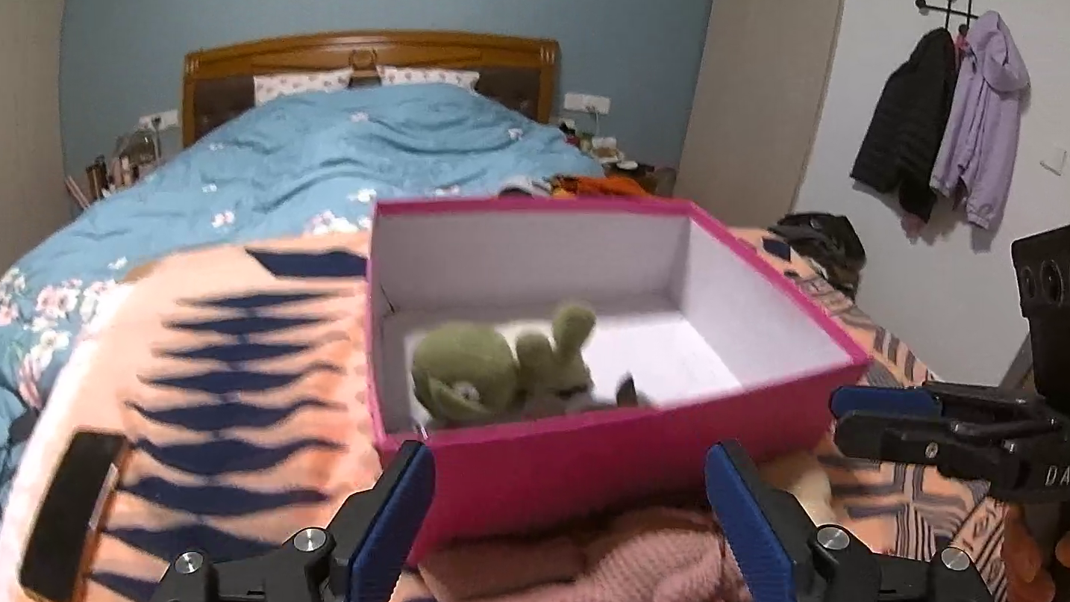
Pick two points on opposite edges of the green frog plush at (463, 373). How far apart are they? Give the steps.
True size ≈ 6.5 cm
Opposite edges: (410, 373), (517, 373)
Size in pixels = 517 − 410 = 107 px
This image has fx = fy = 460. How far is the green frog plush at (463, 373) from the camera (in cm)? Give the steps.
Distance = focal length × true size ÷ size in pixels = 460 × 6.5 ÷ 107 = 27.9 cm
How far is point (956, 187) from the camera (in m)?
1.031
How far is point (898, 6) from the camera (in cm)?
109.3
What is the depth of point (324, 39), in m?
1.445
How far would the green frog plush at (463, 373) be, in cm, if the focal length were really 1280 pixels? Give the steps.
Distance = focal length × true size ÷ size in pixels = 1280 × 6.5 ÷ 107 = 77.8 cm
